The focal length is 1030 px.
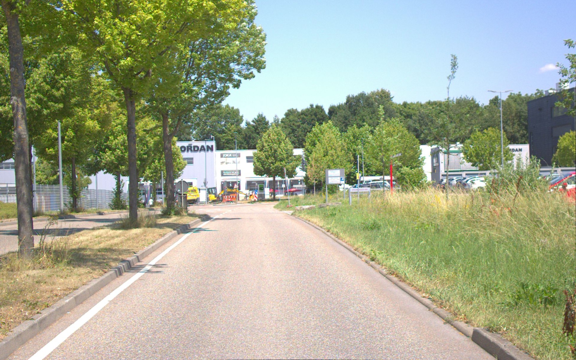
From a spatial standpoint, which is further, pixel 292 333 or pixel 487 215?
pixel 487 215

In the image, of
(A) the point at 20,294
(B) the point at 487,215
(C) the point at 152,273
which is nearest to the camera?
(A) the point at 20,294

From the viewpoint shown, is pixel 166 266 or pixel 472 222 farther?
pixel 472 222

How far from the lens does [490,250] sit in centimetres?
1523

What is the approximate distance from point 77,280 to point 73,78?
1205 inches

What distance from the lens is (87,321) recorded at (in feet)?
35.1

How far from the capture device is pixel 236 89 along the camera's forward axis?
132ft

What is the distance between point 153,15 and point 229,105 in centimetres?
1569

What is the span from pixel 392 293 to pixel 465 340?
379cm

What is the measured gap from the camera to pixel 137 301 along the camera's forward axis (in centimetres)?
1249

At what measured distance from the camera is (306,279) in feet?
49.2

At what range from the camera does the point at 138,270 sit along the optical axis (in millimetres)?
16685

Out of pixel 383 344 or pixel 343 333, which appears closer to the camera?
pixel 383 344

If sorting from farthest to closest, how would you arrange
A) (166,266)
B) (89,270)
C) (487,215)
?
(487,215), (166,266), (89,270)

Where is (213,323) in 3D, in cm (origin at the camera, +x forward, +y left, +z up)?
(1058, 75, -150)

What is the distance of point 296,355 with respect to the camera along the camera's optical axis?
8.61 metres

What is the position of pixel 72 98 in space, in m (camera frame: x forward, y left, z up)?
(43.79, 9.11, 3.29)

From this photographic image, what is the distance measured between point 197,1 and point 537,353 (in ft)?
63.2

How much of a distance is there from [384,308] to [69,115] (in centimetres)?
3512

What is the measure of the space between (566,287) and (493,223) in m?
7.70

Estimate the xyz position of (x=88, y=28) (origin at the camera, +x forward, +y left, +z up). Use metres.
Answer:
(26.99, 5.20, 3.87)

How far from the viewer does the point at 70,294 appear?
39.9ft

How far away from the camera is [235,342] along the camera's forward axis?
9345 millimetres
